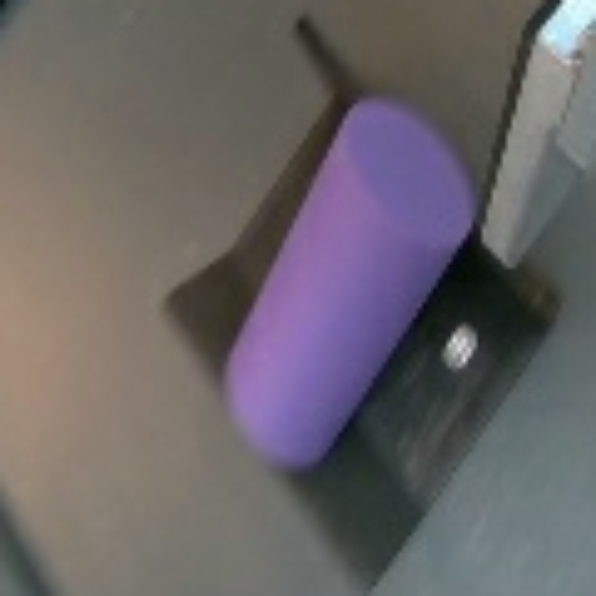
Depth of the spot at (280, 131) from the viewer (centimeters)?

Roughly 35.9 cm from the viewpoint.

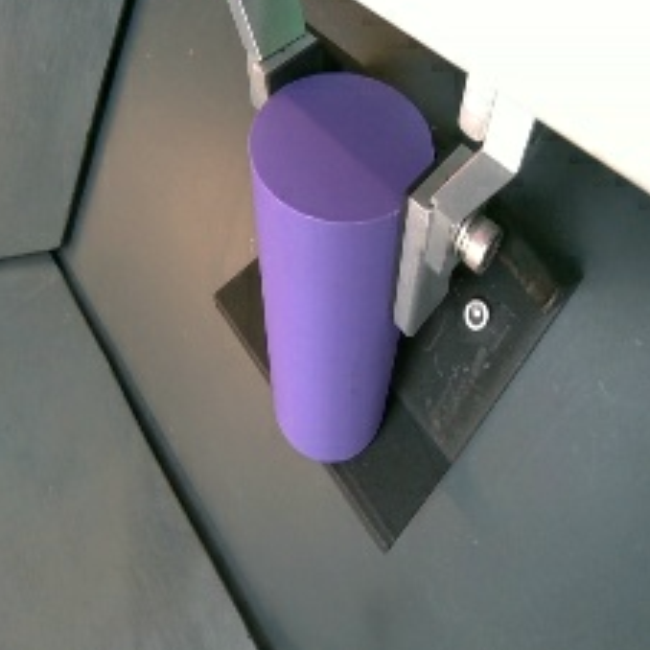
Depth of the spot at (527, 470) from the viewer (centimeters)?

Roughly 18.2 cm from the viewpoint.

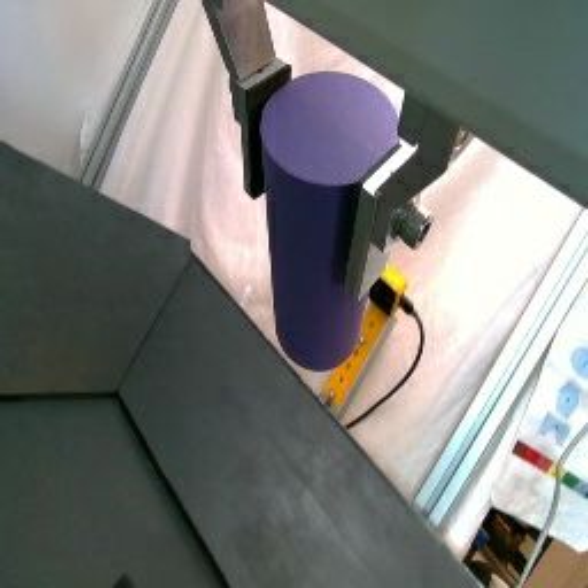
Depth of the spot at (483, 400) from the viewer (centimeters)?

Roughly 48.3 cm from the viewpoint.

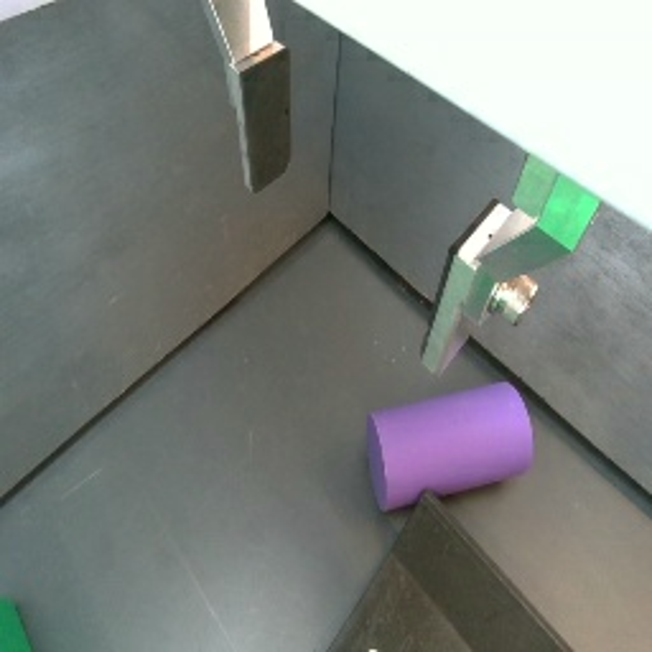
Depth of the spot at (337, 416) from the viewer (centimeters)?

Roughly 31.4 cm from the viewpoint.

